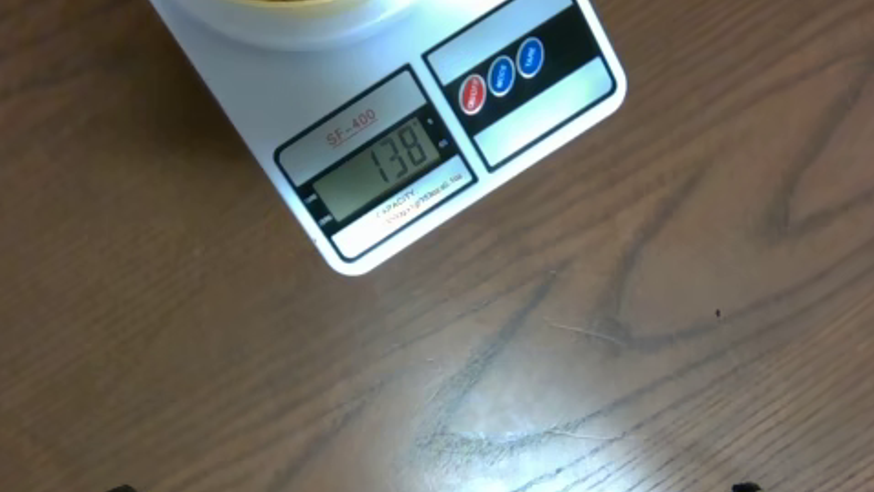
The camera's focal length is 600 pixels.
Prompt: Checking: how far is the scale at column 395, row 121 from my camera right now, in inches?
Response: 9.6 in

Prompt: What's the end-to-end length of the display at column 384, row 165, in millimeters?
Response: 51 mm

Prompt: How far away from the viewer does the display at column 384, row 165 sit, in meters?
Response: 0.249 m

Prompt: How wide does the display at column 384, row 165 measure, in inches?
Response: 0.8 in

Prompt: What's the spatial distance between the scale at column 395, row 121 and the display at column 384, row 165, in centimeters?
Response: 1.8 cm

